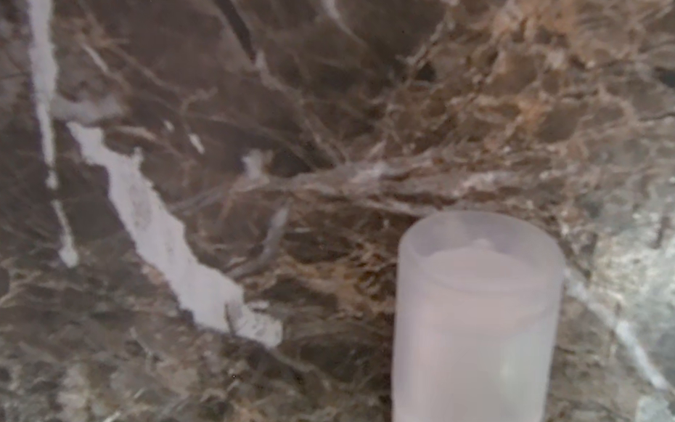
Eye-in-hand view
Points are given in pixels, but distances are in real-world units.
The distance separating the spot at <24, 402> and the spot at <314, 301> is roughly seven centimetres.
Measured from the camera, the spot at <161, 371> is eleven centimetres away.
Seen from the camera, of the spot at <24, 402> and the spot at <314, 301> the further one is the spot at <24, 402>.
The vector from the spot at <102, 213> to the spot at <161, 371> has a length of three centimetres.
